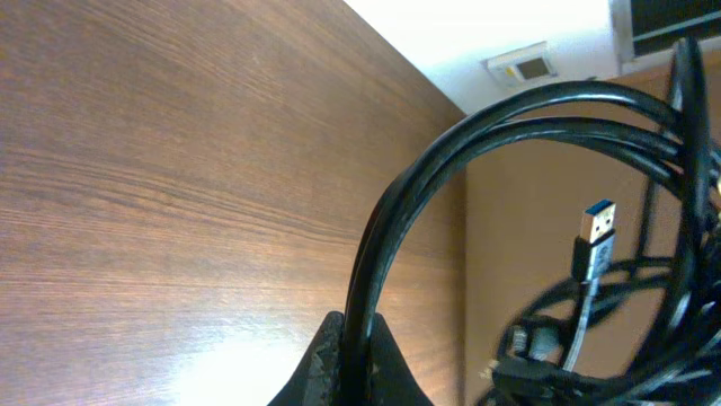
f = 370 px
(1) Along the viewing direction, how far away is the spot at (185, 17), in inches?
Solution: 15.9 inches
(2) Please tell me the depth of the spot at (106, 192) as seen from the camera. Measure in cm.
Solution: 33.1 centimeters
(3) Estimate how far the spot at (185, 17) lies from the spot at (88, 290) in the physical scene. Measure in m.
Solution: 0.299 meters
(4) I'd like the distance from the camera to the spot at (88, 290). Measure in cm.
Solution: 31.5 centimeters
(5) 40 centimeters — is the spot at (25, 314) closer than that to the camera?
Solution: yes
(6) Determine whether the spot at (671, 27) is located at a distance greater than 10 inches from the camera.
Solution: yes
